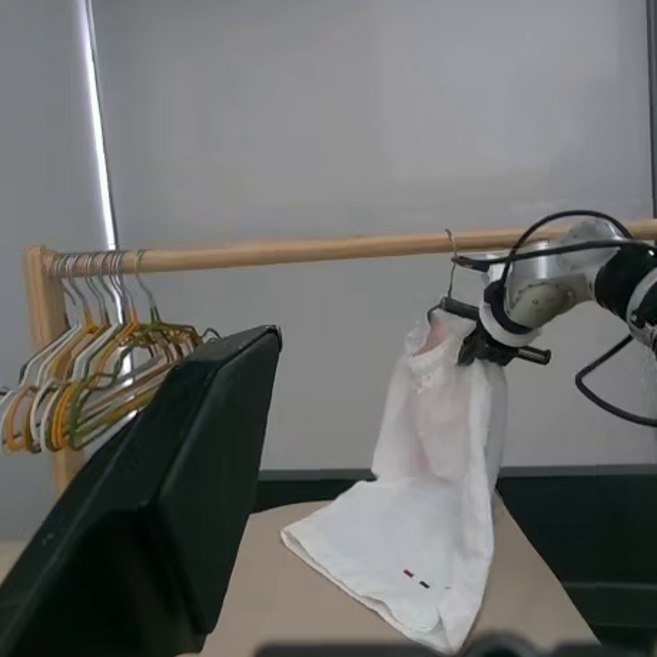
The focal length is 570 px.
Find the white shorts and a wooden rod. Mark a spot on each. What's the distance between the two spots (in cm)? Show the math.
White shorts: at (435, 514), depth: about 61.3 cm
Wooden rod: at (298, 249), depth: about 70.9 cm
Offset in the image plane: about 34.3 cm
Depth offset = 70.9 - 61.3 = 9.6 cm
Distance = sqrt(offset in the image plane^2 + depth offset^2) = sqrt(34.3^2 + 9.6^2) = 35.6 cm
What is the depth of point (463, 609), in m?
0.463
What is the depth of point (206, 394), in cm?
7.3
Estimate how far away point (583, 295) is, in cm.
47.3
